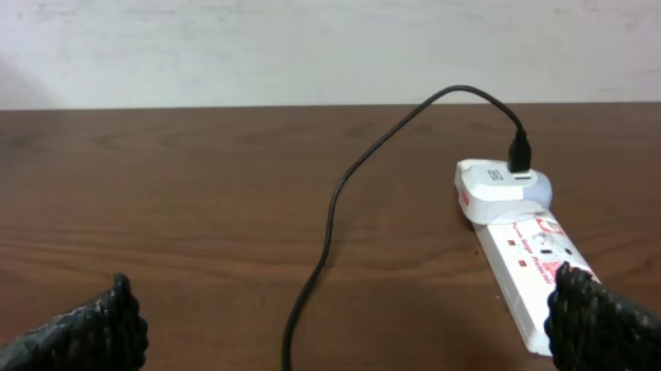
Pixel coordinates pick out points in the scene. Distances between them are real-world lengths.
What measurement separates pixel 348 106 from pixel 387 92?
60 mm

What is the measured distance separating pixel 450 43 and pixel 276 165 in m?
0.298

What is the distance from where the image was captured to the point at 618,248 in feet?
1.121

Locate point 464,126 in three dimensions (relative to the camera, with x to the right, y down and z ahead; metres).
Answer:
(0.178, -0.079, 0.541)

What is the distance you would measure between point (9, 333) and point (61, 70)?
43.9 cm

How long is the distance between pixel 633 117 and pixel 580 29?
0.460 ft

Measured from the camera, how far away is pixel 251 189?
0.434 meters

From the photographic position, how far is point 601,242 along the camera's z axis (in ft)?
1.142

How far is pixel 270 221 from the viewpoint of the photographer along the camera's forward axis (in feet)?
1.272

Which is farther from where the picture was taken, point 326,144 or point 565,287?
point 326,144

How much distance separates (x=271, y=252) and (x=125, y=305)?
0.870ft

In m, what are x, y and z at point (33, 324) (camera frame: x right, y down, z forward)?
(-0.213, 0.100, 0.300)

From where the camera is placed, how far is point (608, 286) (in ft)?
1.011

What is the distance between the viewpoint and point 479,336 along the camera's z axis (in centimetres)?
27.7

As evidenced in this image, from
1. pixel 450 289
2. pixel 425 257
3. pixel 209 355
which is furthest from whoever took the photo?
pixel 425 257

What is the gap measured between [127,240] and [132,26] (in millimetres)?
337

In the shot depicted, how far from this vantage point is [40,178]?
466 millimetres

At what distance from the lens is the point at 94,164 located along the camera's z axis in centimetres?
48.9

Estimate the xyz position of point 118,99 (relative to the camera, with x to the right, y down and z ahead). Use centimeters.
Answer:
(-31.8, -12.9, 61.7)

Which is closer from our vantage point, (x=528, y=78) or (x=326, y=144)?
(x=326, y=144)

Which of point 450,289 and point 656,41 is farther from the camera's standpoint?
point 656,41

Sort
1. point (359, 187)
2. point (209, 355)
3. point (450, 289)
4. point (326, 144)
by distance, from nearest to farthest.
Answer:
point (209, 355), point (450, 289), point (359, 187), point (326, 144)

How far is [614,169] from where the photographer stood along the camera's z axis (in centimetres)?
44.3
